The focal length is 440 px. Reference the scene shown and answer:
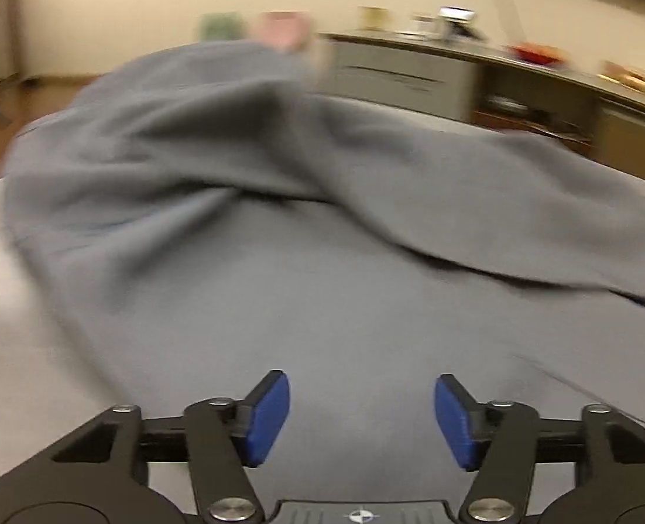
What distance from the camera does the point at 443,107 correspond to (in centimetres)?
150.1

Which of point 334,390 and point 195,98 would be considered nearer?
point 334,390

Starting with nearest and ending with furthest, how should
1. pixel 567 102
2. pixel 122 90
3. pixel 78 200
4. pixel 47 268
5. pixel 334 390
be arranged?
pixel 334 390, pixel 47 268, pixel 78 200, pixel 122 90, pixel 567 102

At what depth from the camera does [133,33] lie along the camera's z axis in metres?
2.567

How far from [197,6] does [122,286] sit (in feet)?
8.496

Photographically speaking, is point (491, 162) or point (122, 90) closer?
point (491, 162)

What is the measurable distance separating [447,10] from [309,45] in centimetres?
82.2

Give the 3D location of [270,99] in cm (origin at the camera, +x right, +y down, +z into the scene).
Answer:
(-4.1, -12.1, 31.1)

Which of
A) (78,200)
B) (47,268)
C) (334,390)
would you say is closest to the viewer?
(334,390)

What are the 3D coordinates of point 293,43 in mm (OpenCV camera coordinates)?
(-166, -1104, 2019)

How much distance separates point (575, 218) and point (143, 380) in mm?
309

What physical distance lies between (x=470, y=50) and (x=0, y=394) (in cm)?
167.7

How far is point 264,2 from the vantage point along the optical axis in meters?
2.010

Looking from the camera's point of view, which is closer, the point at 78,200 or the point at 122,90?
the point at 78,200

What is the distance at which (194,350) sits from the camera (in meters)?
0.220

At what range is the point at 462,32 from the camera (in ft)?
4.729

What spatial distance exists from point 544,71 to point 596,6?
41.5 cm

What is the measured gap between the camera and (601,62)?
52.44 inches

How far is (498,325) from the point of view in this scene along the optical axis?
235 mm

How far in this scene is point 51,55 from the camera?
10.738ft

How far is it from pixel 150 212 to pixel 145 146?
64mm

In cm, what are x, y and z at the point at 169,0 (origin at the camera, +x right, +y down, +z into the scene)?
(-99.8, -164.3, 228.7)

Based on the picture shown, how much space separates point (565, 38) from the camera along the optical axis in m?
1.370
